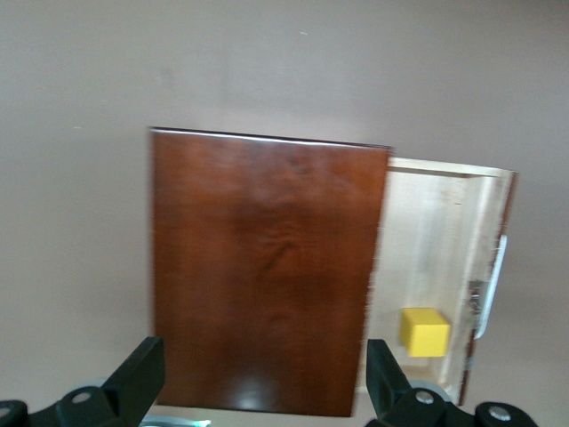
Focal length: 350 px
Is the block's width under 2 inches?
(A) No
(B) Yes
A
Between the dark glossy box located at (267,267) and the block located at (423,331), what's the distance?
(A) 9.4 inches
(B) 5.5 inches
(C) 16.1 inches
A
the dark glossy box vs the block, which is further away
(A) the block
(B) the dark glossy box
A
